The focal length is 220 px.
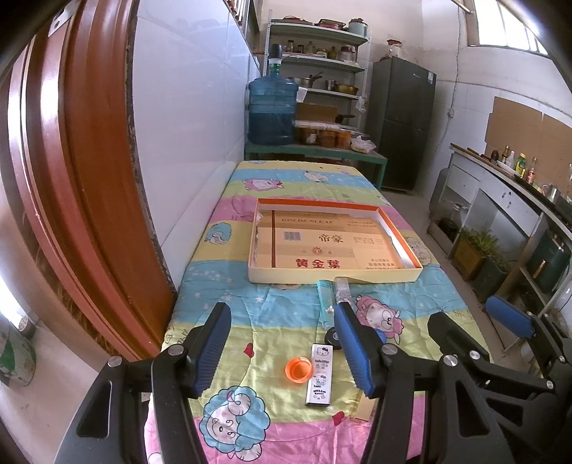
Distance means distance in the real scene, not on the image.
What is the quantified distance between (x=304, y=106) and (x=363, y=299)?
1160 millimetres

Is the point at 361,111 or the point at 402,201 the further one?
the point at 402,201

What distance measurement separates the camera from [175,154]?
0.279m

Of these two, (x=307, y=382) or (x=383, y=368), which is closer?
(x=383, y=368)

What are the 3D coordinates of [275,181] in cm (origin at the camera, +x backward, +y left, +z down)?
(-66.8, 2.5, -21.5)

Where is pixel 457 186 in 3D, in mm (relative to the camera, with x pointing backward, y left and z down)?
(-1133, -1215, -440)

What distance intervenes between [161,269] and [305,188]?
476mm

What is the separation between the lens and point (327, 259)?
383 millimetres

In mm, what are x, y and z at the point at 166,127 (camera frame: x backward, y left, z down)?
(-235, 160, -167)

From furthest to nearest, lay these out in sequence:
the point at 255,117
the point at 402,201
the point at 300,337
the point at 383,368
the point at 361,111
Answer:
1. the point at 402,201
2. the point at 361,111
3. the point at 255,117
4. the point at 300,337
5. the point at 383,368

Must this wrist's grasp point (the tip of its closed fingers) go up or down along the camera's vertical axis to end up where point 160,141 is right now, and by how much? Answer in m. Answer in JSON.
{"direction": "up", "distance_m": 0.176}

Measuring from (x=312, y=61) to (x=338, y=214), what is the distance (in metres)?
2.093

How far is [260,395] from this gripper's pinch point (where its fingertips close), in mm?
144

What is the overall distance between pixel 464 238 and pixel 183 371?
159.7 cm

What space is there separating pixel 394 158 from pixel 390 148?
0.415ft

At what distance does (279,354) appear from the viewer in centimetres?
24.1

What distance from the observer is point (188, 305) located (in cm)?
28.6

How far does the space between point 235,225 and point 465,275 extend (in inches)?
57.53

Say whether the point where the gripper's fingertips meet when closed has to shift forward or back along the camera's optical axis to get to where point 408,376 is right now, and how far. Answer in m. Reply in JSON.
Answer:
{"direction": "back", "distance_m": 0.074}

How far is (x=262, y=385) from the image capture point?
0.210 meters

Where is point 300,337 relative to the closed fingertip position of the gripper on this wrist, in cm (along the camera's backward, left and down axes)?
(-13.2, -2.1, 7.7)

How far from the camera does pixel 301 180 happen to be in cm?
68.6

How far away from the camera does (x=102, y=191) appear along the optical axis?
142 mm

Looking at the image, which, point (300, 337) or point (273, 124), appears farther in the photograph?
point (273, 124)

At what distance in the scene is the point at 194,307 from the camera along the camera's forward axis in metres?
0.286

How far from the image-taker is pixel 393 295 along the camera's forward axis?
0.320 meters

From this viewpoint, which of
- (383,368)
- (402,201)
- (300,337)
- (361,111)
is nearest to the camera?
(383,368)
